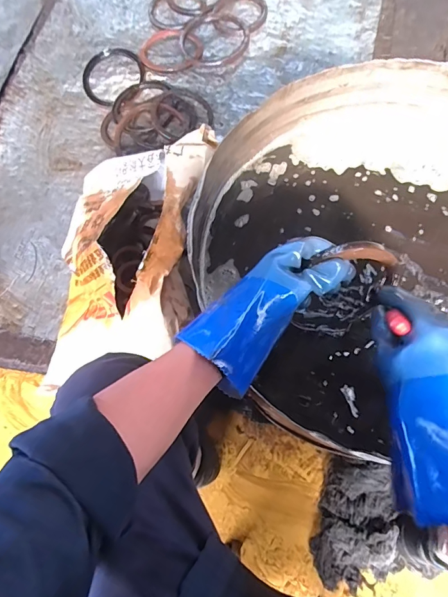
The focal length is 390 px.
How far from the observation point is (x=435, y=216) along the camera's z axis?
23.04 inches

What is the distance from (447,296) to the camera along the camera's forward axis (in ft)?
1.815

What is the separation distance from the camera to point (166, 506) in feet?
1.285

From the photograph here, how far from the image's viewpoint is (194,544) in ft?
1.299

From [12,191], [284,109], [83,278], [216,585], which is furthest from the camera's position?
[12,191]

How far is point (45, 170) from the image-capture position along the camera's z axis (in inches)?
38.74

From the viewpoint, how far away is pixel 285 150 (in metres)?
0.634

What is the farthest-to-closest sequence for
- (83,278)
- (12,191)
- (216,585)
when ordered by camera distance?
1. (12,191)
2. (83,278)
3. (216,585)

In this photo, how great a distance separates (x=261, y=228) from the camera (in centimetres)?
59.7

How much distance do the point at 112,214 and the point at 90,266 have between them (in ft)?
0.318

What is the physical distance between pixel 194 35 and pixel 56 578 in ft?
3.900

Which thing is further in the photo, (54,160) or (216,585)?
(54,160)

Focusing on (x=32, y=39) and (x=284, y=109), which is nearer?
(x=284, y=109)

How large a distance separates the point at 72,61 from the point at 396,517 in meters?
1.288

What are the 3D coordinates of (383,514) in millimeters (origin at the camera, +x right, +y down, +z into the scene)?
(297, 402, 720)

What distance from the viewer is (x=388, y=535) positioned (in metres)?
0.704

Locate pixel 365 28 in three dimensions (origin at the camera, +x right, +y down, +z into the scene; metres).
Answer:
(0.369, -0.705, 1.011)

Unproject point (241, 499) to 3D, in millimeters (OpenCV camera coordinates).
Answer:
(34, 402, 772)

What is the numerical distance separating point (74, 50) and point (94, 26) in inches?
3.99

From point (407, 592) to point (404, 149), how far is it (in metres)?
0.781

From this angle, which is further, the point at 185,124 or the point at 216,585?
the point at 185,124

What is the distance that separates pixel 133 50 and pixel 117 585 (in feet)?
3.720

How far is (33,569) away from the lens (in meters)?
0.224
